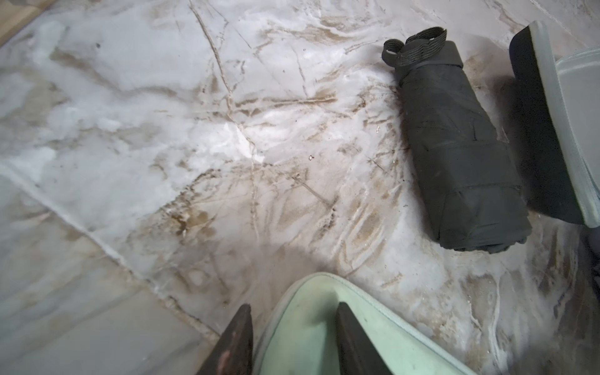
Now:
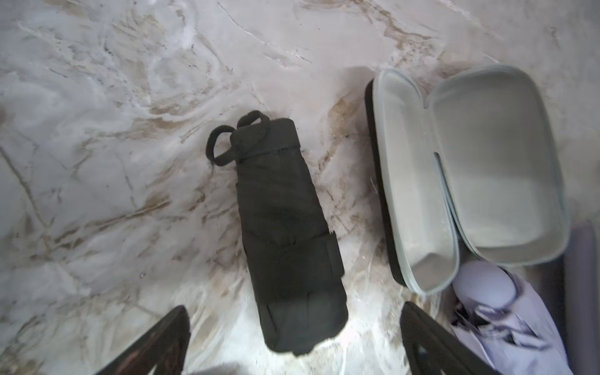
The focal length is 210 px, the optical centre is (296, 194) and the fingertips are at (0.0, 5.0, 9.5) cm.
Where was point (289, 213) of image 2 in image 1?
[473, 114]
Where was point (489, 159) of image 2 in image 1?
out of view
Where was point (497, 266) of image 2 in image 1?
out of view
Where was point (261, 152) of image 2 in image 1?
[435, 63]
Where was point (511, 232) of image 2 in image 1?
out of view
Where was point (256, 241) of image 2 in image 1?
[442, 134]
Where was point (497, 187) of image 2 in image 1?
out of view
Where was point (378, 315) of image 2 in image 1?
[524, 258]
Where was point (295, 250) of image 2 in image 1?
[483, 145]
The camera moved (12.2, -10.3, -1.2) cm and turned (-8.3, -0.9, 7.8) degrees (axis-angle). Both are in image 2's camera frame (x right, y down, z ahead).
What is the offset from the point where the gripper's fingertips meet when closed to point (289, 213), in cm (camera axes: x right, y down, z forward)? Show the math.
In image 1: (473, 114)
Lens distortion: small
Corrected for the turn = (473, 114) rotated by (8.3, 0.9, -7.8) degrees = (477, 49)
Parallax in x = 477 - 289 = 188 px
Pixels from centre = 477 - 296 = 181 px
Depth = (focal length · move right - pixels from centre · move ahead) / parallax = (210 · 12.2 - 181 · (-1.2)) / 188 = (2562 - (-217.2)) / 188 = 2779.2 / 188 = 14.8 cm
Right of the camera = (x - centre x) · depth / focal length = (289 - 296) · 14.8 / 210 = -0.5 cm
Down from the camera = (y - centre y) · depth / focal length = (213 - 194) · 14.8 / 210 = 1.3 cm
From the fingertips = (right, down, depth) - fingertips = (-0.5, 1.3, 14.8) - (0.0, 5.0, 9.5) = (-0.5, -3.7, 5.3) cm
Would closing now pinch that exact spot? no
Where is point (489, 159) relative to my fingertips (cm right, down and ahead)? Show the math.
In image 1: out of view, so can't triangulate
Depth by eye ≈ 21.6 cm
Right of the camera ≈ 19.9 cm
Down from the camera ≈ -3.4 cm
From the fingertips = (right, down, depth) - fingertips = (19.9, -3.4, 21.6) - (0.0, 5.0, 9.5) = (19.9, -8.4, 12.1) cm
Would closing now pinch that exact spot? no
